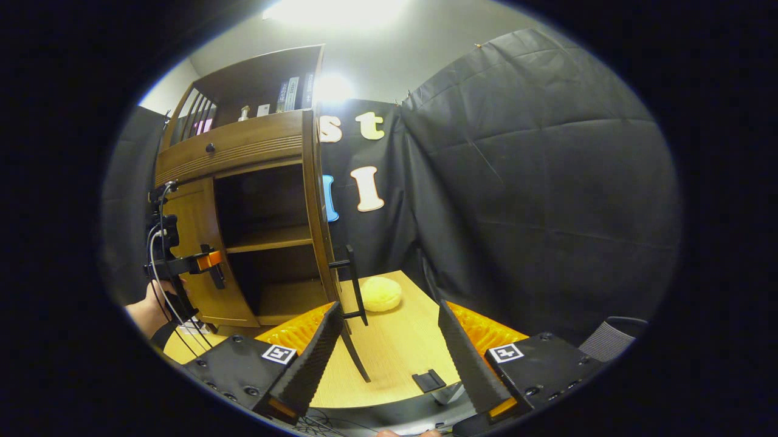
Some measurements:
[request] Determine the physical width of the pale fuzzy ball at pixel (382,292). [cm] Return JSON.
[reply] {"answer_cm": 14}
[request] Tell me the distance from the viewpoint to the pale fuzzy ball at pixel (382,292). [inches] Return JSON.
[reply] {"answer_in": 26}
